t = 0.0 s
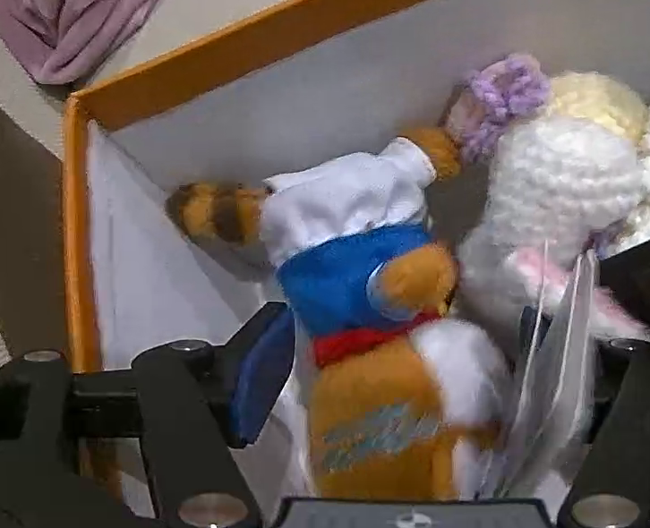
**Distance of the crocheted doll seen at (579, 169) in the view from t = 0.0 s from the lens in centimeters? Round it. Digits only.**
15

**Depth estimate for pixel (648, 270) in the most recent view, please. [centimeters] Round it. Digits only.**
12

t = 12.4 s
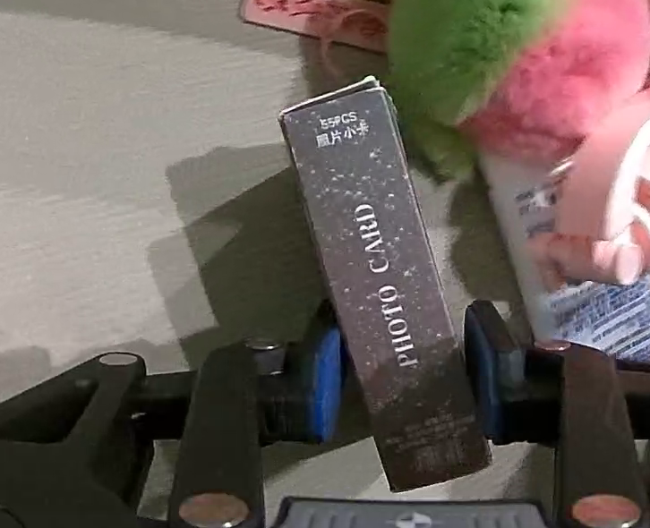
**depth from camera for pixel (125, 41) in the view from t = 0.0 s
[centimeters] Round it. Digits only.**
34

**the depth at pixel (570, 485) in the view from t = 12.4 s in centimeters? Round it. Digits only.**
7

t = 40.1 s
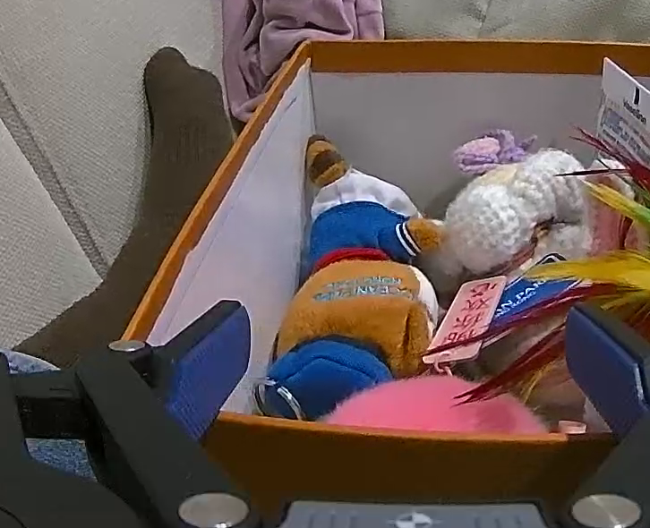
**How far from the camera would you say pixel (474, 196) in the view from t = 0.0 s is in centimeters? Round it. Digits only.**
22

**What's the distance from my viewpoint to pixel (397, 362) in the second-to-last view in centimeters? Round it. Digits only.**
13

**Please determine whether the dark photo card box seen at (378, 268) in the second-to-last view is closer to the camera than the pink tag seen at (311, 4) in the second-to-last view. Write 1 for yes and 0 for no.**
1

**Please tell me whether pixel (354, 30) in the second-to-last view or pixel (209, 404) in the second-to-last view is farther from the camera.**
pixel (354, 30) in the second-to-last view

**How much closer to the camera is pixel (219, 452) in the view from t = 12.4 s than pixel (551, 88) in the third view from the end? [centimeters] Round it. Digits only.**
9

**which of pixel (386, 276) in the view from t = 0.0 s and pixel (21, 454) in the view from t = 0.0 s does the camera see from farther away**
pixel (386, 276) in the view from t = 0.0 s

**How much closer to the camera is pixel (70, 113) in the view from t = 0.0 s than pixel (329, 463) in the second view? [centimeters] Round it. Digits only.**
3

